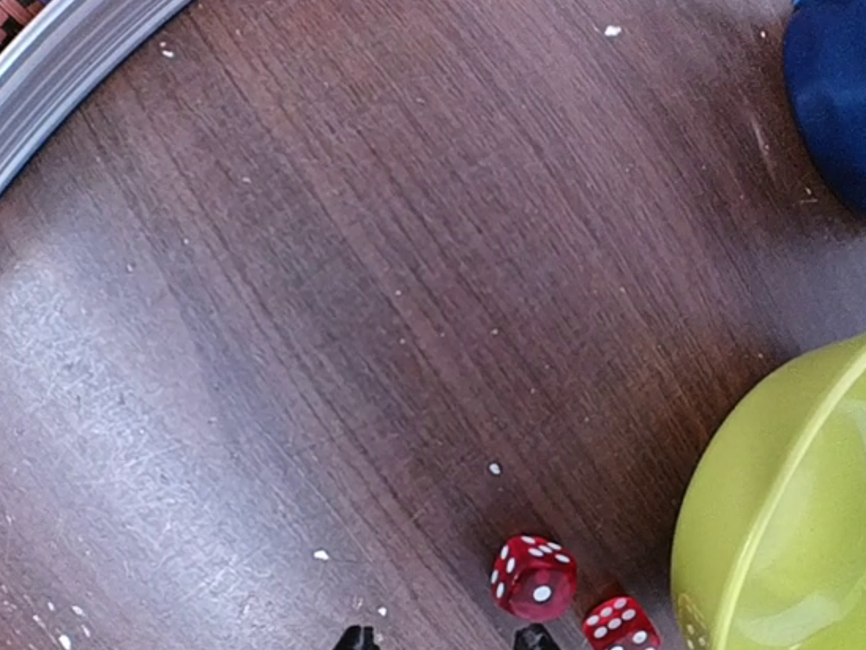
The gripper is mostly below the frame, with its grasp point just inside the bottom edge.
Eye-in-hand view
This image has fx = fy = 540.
required lateral move for the yellow-green round bowl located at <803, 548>: right
left/right shift for the red die located at <533, 579> (cm; use signs: + is right): +2
